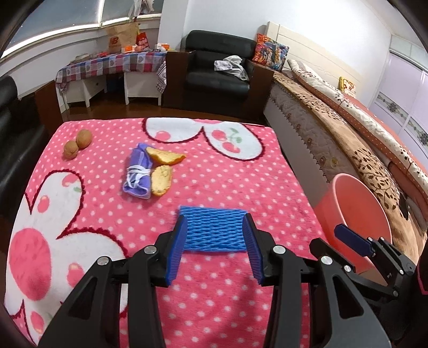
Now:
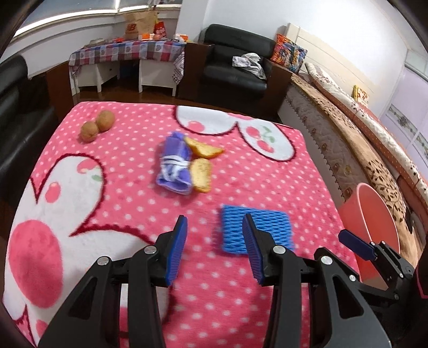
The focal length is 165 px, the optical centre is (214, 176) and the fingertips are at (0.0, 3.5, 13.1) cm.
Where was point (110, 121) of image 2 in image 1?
[88, 139]
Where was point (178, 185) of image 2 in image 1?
[140, 190]
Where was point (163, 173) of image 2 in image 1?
[127, 181]
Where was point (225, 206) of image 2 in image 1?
[182, 207]
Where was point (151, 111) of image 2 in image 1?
[124, 126]
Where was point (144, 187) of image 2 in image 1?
[114, 195]
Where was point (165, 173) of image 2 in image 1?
[129, 181]
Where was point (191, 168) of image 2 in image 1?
[152, 175]
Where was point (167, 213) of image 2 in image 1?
[131, 216]
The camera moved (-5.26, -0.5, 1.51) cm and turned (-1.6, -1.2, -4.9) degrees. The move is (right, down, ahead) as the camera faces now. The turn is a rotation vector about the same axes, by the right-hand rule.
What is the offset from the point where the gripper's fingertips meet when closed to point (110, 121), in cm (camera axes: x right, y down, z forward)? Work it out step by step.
In image 1: (88, 139)
Lens distortion: too large to triangulate
Estimated depth ≈ 22.7 cm
Right of the camera ≈ -17.6 cm
Down from the camera ≈ -9.2 cm
From the fingertips = (right, down, depth) − fingertips = (-17.6, -9.2, 22.7) − (0.0, 3.5, 13.1) = (-17.6, -12.7, 9.6) cm
Is that point where the fingertips would close? no
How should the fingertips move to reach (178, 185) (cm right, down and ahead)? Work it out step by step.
In image 1: (140, 190)
Lens distortion: too large to triangulate
Estimated depth ≈ 18.4 cm
Right of the camera = (x − centre x) × depth / focal length = (178 − 214) × 18.4 / 165 = -4.0 cm
Down from the camera = (y − centre y) × depth / focal length = (185 − 176) × 18.4 / 165 = 1.0 cm
From the fingertips = (right, down, depth) − fingertips = (-4.0, 1.0, 18.4) − (0.0, 3.5, 13.1) = (-4.0, -2.5, 5.3) cm
Is that point where the fingertips would close? no
